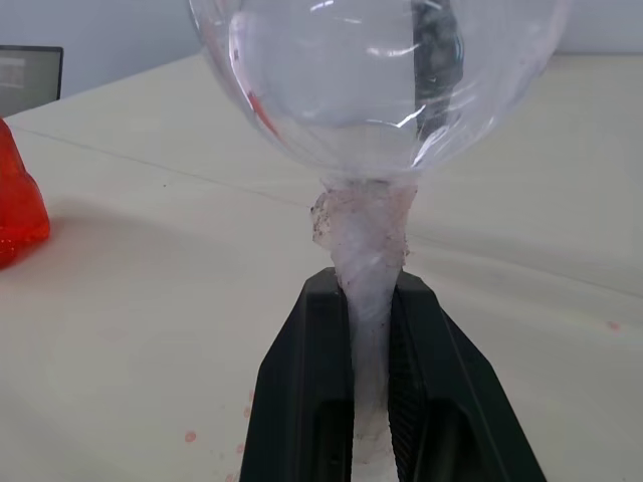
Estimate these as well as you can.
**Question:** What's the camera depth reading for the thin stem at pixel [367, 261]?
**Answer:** About 7.3 centimetres from the camera.

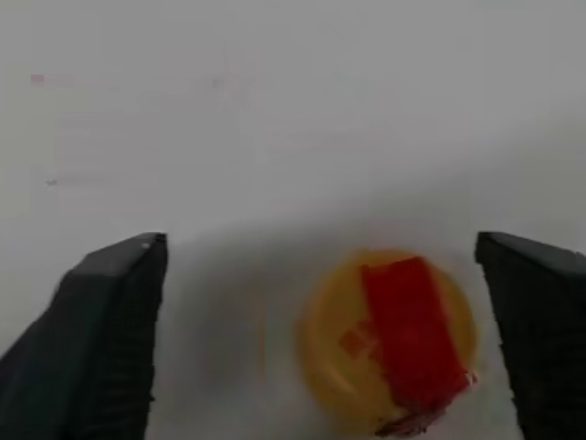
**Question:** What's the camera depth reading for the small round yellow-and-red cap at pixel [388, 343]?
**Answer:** About 9.3 centimetres from the camera.

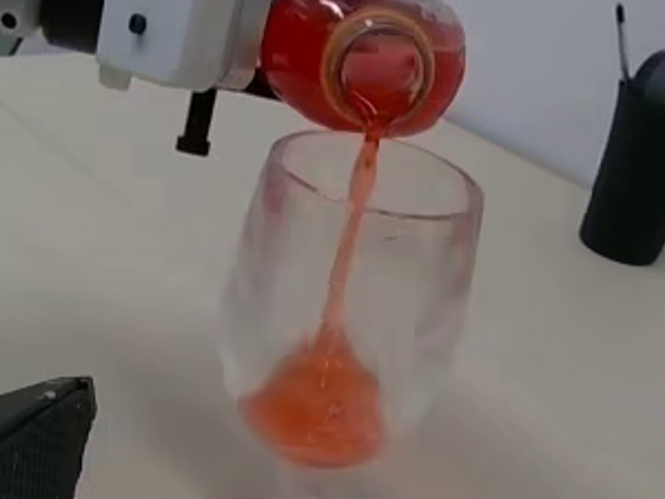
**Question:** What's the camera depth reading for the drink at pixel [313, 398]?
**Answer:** About 24.5 centimetres from the camera.

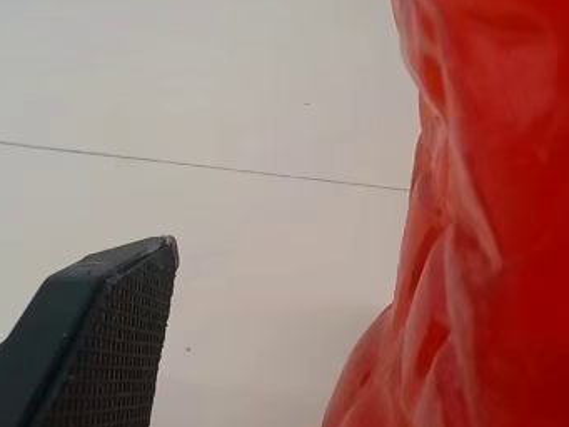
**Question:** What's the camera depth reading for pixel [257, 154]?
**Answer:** About 23.2 centimetres from the camera.

